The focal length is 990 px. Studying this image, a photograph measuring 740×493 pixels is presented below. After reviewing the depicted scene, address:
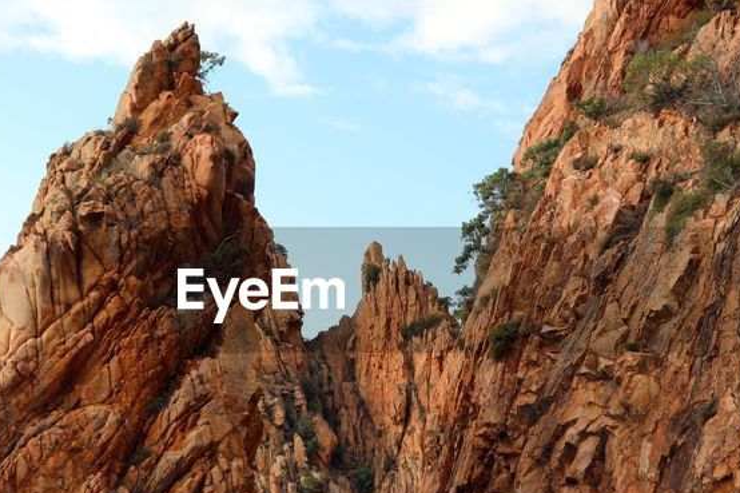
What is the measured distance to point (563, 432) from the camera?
21.4 metres

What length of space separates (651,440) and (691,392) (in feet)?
4.05

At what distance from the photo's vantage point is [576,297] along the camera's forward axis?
2447 cm

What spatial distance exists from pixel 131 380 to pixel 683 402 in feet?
36.3

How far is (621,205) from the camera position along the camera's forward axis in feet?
83.1

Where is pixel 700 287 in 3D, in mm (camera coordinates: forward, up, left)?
(20112, -859, -6753)

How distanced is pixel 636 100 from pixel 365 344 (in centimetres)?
4220

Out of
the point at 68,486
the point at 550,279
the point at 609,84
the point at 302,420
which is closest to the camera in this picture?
the point at 68,486

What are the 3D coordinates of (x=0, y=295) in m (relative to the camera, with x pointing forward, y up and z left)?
(20.81, -1.05, 7.67)

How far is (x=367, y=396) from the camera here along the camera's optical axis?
6645cm

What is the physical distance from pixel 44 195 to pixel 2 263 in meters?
2.26

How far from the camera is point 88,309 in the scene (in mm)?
20602

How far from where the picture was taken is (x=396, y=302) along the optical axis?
68.4 m

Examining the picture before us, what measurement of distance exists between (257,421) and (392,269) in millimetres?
47714

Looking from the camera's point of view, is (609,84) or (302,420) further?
(302,420)

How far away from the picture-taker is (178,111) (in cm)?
2531

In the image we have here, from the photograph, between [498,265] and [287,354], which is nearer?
[498,265]

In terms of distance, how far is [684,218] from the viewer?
22126 mm

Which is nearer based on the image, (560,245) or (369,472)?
(560,245)

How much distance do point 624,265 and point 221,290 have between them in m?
9.44

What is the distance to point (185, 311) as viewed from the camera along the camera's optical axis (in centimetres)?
2134

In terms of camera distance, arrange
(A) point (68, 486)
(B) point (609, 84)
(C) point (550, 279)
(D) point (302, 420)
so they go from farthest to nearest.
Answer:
(D) point (302, 420), (B) point (609, 84), (C) point (550, 279), (A) point (68, 486)

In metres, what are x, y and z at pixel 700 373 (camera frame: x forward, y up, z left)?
(19.02, -2.47, -6.41)
